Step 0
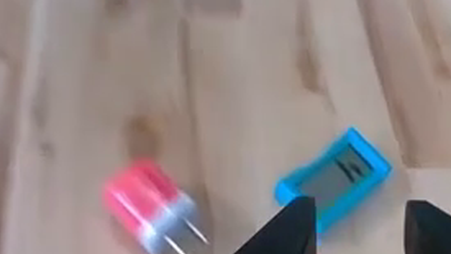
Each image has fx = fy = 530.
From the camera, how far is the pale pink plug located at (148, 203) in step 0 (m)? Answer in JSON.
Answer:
{"result_m": 0.256}
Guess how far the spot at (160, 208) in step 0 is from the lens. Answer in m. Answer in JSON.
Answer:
{"result_m": 0.254}
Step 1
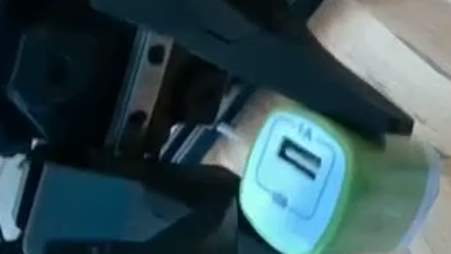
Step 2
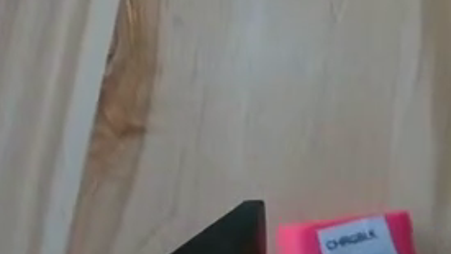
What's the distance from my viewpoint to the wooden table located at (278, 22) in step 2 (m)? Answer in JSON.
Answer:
{"result_m": 0.169}
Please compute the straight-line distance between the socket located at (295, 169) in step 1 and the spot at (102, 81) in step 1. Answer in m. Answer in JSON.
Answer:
{"result_m": 0.073}
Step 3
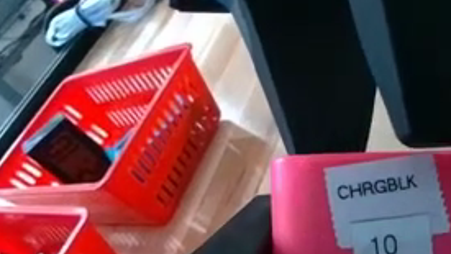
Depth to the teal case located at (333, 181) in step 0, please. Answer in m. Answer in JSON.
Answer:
{"result_m": 0.294}
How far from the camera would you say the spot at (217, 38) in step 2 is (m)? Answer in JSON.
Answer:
{"result_m": 0.169}
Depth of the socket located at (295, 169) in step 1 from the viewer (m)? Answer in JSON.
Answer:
{"result_m": 0.108}
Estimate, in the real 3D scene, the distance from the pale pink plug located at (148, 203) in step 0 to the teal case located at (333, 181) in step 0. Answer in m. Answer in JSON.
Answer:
{"result_m": 0.103}
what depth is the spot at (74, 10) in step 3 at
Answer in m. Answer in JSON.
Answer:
{"result_m": 0.653}
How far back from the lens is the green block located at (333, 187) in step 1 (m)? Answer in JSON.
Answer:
{"result_m": 0.100}
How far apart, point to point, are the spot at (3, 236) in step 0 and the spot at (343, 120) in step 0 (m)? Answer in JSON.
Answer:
{"result_m": 0.198}
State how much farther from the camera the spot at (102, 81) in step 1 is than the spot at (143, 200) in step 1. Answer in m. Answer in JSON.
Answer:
{"result_m": 0.022}
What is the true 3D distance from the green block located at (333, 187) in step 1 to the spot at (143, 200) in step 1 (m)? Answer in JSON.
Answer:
{"result_m": 0.053}
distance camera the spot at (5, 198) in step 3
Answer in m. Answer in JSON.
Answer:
{"result_m": 0.366}
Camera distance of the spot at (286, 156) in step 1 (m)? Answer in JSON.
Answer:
{"result_m": 0.110}
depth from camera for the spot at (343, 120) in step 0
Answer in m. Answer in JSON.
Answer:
{"result_m": 0.333}
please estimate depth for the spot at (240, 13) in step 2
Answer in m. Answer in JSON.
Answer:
{"result_m": 0.171}
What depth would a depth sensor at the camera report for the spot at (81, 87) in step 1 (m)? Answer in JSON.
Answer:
{"result_m": 0.154}
